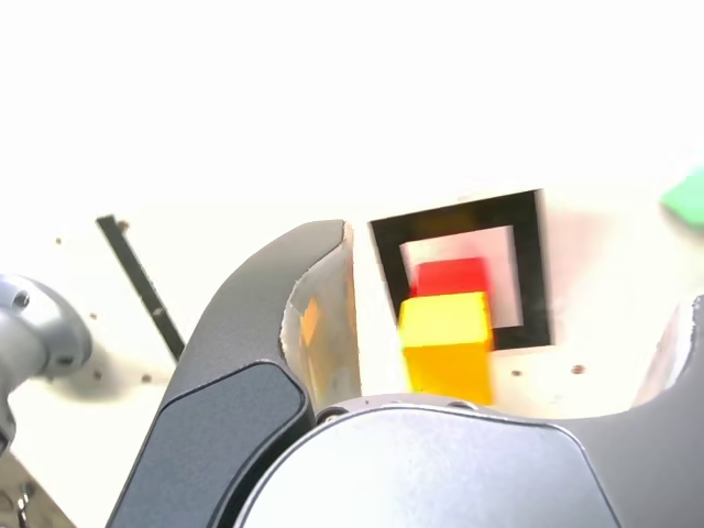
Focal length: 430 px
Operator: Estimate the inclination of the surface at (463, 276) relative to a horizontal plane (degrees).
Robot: 84
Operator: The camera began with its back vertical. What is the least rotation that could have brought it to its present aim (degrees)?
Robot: 60
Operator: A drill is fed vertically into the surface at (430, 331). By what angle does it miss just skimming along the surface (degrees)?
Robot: 6
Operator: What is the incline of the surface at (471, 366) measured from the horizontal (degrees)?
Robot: 1
